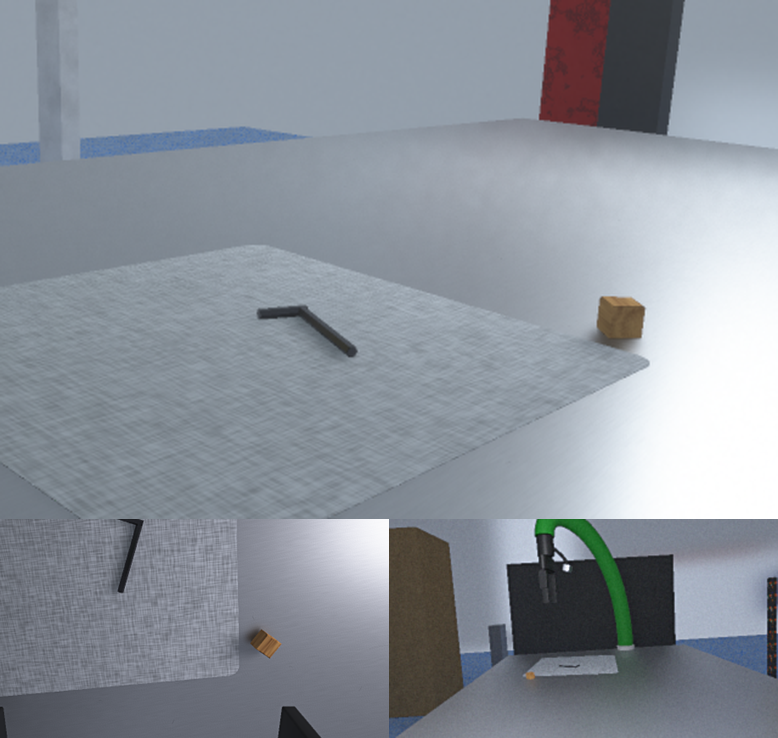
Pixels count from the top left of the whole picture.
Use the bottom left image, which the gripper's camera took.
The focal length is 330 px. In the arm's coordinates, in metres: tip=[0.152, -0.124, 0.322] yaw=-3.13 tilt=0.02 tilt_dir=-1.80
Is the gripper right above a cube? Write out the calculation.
Cube: pixel (265, 643)
Spot straight below the gripper: (142, 600)
Offset right in the image ~ 0.138 m
Offset up in the image ~ -0.045 m
Image right, in the arm's axes = (cos(yaw), sin(yaw)) = (cos(-3.13), sin(-3.13)) = (-1.000, -0.012)
Image up, in the arm's axes = (-sin(yaw), cos(yaw)) = (0.012, -1.000)
Move = offset right * image right + offset up * image up = 0.138 * (-1.000, -0.012) + (-0.045) * (0.012, -1.000) = (-0.139, 0.043) m
New position = tip + move = (0.152, -0.124) + (-0.139, 0.043) = (0.013, -0.081) m
Length of the move = sqrt((-0.139)**2 + 0.043**2) = 0.145 m
Lined up (within 0.02 m)? 0.145 >= 0.02, so no
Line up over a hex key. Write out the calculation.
Hex key: pixel (132, 546)
Spot straight below the gripper: (142, 600)
Offset right in the image ~ -0.012 m
Offset up in the image ~ 0.060 m
Image right, in the arm's axes = (cos(yaw), sin(yaw)) = (cos(-3.13), sin(-3.13)) = (-1.000, -0.012)
Image up, in the arm's axes = (-sin(yaw), cos(yaw)) = (0.012, -1.000)
Move = offset right * image right + offset up * image up = -0.012 * (-1.000, -0.012) + 0.060 * (0.012, -1.000) = (0.013, -0.060) m
New position = tip + move = (0.152, -0.124) + (0.013, -0.060) = (0.165, -0.184) m
Length of the move = sqrt(0.013**2 + (-0.060)**2) = 0.061 m
Lined up before moving (within 0.02 m)? 0.061 >= 0.02, so no
